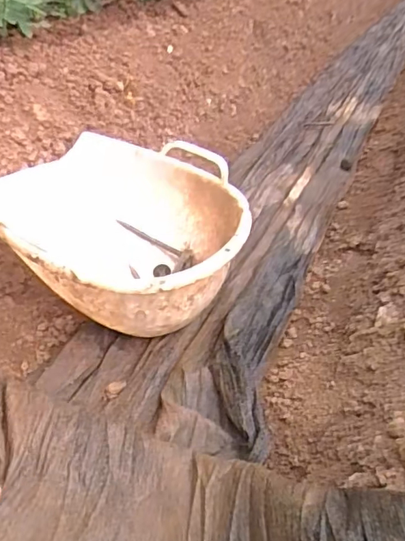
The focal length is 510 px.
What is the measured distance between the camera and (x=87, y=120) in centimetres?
110.3

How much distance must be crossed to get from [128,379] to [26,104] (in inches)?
23.62

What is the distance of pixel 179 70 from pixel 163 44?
8.5 cm

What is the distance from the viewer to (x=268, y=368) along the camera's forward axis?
756 mm

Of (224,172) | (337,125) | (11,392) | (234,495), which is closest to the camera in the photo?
(234,495)

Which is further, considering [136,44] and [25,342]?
[136,44]

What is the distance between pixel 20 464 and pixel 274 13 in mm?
2503

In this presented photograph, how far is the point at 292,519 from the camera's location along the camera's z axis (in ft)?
1.390

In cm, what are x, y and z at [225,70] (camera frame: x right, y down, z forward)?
(7.9, -67.5, 178.3)

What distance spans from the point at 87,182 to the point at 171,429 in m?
0.525

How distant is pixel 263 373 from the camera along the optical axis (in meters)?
0.747

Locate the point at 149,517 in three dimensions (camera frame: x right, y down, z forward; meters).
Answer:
(-0.058, 0.267, 0.535)

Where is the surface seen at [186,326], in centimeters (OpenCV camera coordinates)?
(-2.6, 9.3, 83.5)

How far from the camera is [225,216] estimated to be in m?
0.949

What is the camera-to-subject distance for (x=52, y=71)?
3.641 ft

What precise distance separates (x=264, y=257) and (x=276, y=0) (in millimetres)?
2110

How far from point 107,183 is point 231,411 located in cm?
52.1

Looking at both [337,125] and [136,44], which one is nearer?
[136,44]

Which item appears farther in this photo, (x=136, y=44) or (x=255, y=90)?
(x=255, y=90)

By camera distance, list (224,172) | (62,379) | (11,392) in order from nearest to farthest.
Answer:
1. (11,392)
2. (62,379)
3. (224,172)

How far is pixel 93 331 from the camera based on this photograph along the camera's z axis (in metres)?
0.785

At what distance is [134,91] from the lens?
1274 mm

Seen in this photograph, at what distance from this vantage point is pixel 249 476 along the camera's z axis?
513 millimetres
